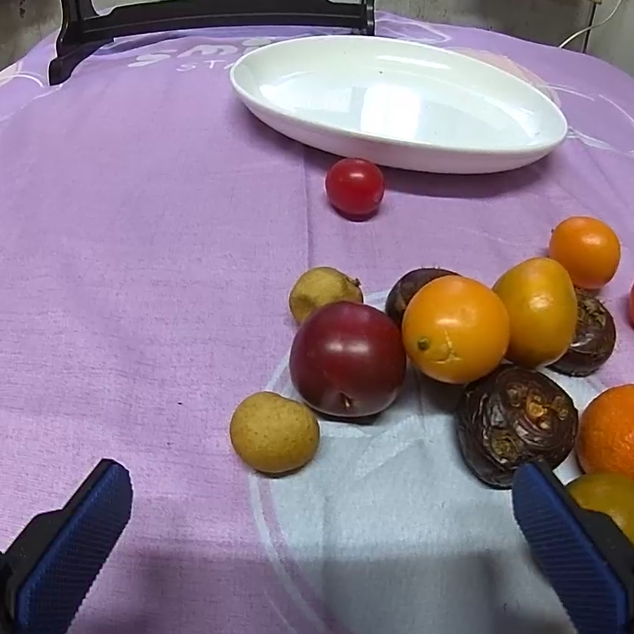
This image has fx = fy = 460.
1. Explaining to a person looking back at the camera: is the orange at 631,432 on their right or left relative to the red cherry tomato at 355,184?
left
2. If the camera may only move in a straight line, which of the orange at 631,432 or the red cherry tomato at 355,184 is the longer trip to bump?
the red cherry tomato
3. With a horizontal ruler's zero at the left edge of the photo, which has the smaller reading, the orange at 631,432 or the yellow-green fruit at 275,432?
the yellow-green fruit
